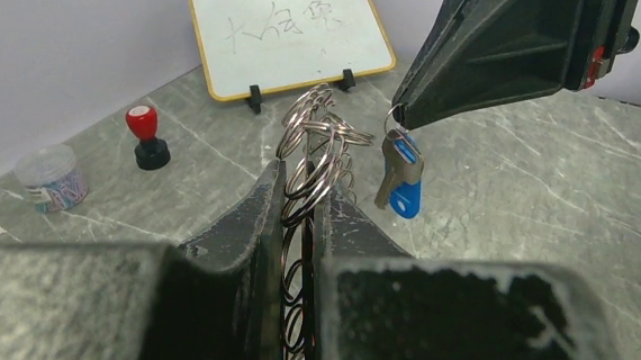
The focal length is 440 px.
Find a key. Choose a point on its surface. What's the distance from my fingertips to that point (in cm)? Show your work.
Where the fingertips would meet: at (327, 176), depth ~ 14.9 cm
Key: at (404, 158), depth ~ 19.3 cm
Ahead = object depth - fingertip depth = 19.3 - 14.9 = 4.4 cm
Right of the fingertips ~ 3.4 cm
Down from the fingertips ~ -0.3 cm
Distance = sqrt(ahead**2 + right**2 + down**2) = sqrt(4.4**2 + 3.4**2 + (-0.3)**2) = 5.6 cm
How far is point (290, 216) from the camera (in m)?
0.114
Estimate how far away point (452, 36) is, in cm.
18.6
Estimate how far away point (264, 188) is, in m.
0.116
